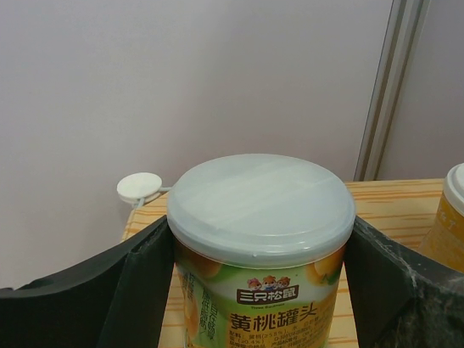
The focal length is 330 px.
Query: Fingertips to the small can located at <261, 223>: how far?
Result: The gap is 2.0 inches.
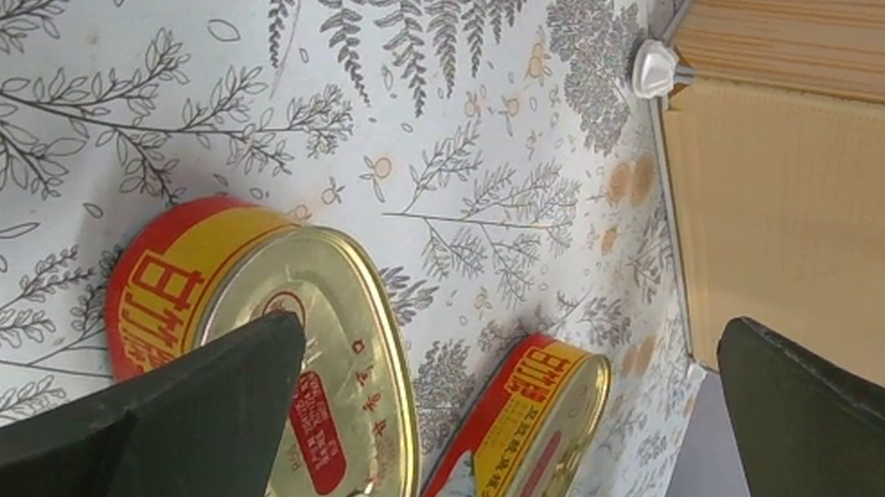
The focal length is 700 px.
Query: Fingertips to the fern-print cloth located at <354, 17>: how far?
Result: The gap is 5.3 inches.
